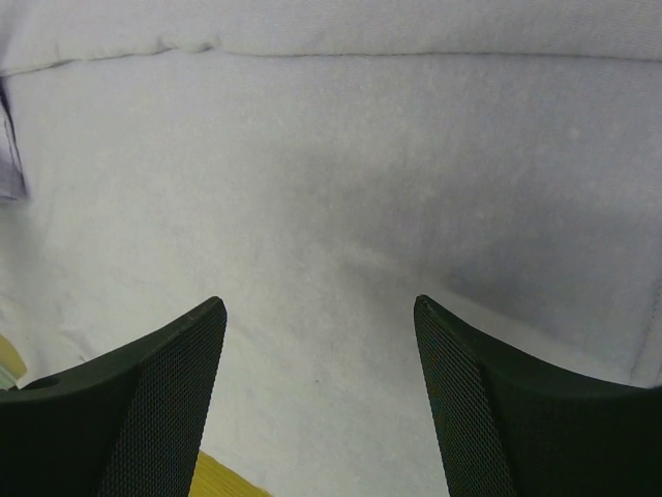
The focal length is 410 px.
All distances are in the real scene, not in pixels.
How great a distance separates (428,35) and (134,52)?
157 millimetres

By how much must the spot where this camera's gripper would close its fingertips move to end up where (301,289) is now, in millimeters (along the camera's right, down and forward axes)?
(-10, 0, 54)

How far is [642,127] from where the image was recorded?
113 millimetres

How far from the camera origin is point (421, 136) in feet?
0.482

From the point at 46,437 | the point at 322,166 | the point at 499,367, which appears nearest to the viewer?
the point at 46,437

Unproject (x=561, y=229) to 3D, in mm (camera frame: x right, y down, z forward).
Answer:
(75, -7, 132)

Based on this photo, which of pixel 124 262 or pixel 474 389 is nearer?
pixel 474 389

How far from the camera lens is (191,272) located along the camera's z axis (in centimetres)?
24.7

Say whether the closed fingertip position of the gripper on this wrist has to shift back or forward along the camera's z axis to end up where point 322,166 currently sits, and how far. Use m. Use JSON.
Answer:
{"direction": "forward", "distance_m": 0.025}

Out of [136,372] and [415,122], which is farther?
[415,122]

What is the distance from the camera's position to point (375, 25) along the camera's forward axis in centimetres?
14.2

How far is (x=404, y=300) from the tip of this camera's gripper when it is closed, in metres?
0.044

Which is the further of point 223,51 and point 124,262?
point 124,262

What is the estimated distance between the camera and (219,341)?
142mm

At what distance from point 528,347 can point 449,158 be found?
0.249ft

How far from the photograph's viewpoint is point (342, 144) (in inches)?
6.50

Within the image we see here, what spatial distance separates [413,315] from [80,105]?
0.795 feet

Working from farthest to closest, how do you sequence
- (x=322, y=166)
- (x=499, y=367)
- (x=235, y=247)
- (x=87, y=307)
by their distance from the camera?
(x=87, y=307) > (x=235, y=247) > (x=322, y=166) > (x=499, y=367)

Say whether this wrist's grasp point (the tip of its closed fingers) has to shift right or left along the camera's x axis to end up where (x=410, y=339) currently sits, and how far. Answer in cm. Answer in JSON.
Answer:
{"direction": "right", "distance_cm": 4.0}

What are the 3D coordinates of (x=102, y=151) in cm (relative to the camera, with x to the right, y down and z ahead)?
(-14.8, -6.3, 25.8)

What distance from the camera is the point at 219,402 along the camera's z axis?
279mm

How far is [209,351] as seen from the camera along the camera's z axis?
0.131 metres

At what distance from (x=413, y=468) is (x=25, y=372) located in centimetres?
52.3

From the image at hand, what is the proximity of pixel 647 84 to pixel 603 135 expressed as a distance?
16 mm

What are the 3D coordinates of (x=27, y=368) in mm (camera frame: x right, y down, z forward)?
(-374, 143, 489)

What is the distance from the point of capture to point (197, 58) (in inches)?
7.54

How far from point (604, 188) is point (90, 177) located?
0.293 meters
